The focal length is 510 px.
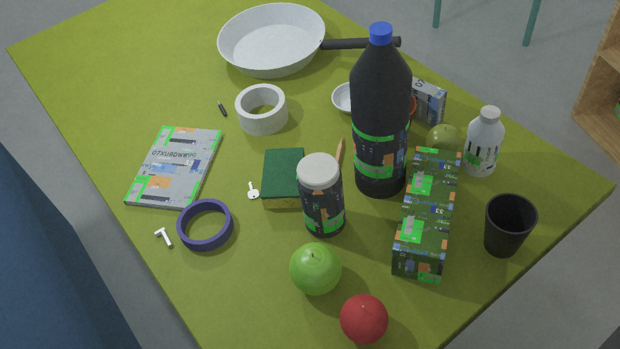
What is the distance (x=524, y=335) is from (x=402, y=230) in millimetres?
839

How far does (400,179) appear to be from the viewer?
33.09 inches

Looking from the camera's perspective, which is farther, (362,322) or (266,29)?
(266,29)

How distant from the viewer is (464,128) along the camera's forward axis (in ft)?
3.092

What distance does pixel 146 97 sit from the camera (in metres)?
1.092

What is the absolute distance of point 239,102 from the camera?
98.1cm

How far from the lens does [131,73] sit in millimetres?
1152

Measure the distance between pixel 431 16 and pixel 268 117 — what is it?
1.581m

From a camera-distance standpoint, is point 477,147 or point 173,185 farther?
point 173,185

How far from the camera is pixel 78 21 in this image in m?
1.309

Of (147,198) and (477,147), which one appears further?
(147,198)

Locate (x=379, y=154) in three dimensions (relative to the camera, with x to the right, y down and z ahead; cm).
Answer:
(10.6, -3.1, 77.2)

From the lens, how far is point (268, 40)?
1.168m

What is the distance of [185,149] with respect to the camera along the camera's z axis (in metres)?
0.969

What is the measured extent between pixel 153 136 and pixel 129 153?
58 millimetres

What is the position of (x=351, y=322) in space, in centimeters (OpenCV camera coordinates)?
(5.6, 19.6, 67.5)

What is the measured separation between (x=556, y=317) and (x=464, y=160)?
2.526ft
